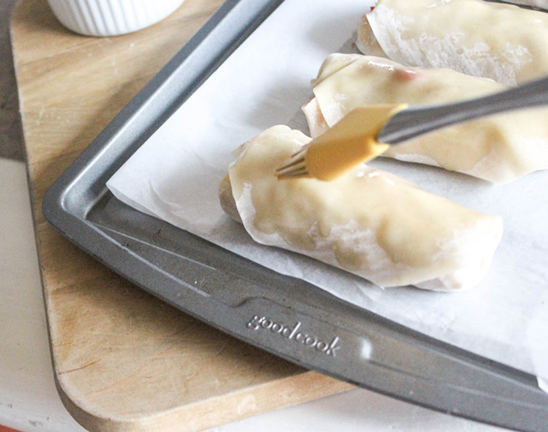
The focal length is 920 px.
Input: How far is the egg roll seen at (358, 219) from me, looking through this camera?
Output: 0.37 m
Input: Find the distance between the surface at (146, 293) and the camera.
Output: 0.38 m
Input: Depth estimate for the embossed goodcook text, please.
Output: 0.35 m
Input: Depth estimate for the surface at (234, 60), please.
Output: 0.46 m
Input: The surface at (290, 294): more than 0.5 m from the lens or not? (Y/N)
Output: N
